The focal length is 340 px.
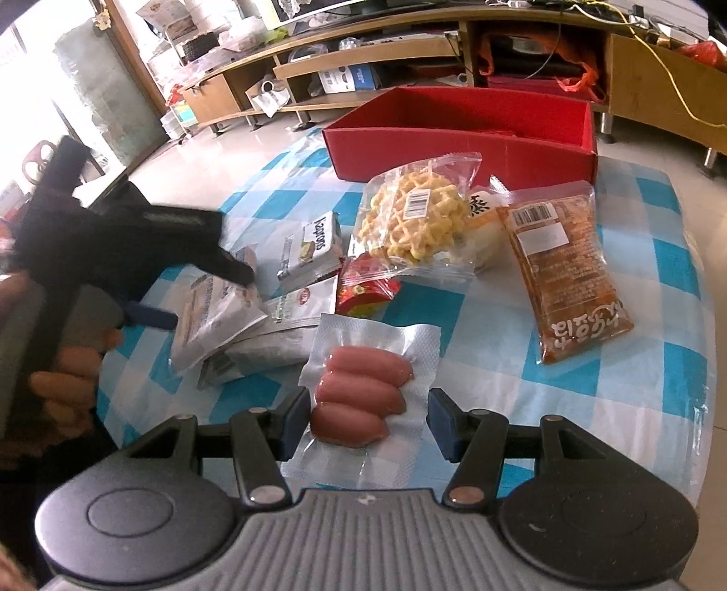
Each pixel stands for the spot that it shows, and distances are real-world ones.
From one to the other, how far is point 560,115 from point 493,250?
271 millimetres

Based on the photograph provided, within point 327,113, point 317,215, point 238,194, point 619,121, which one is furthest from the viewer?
point 327,113

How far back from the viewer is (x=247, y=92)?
1.172 m

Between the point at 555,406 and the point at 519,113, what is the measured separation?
1.223 ft

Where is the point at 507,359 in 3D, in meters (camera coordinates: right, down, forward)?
(0.097, 0.030, 0.215)

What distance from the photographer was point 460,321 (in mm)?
242

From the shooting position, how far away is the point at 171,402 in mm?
281

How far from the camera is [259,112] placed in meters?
1.250

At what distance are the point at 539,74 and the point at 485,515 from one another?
1.048 metres

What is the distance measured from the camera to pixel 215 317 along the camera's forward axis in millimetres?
245

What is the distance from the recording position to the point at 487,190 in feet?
0.819

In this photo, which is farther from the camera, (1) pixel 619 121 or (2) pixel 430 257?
(1) pixel 619 121

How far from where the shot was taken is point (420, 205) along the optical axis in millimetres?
227

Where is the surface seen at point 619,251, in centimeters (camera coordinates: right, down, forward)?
(22.2, -5.6, 23.1)

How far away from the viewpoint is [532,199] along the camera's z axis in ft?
0.741

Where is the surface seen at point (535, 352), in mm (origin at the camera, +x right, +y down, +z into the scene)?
(117, 25, 212)

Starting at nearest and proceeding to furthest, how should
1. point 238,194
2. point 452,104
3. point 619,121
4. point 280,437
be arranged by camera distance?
point 280,437, point 452,104, point 238,194, point 619,121

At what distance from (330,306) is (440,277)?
9.4 cm

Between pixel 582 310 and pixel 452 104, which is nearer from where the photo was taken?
pixel 582 310

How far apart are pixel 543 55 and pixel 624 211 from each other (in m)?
0.780

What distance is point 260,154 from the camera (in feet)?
4.005

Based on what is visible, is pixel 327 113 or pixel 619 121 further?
pixel 327 113

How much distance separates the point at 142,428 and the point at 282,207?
0.976 ft
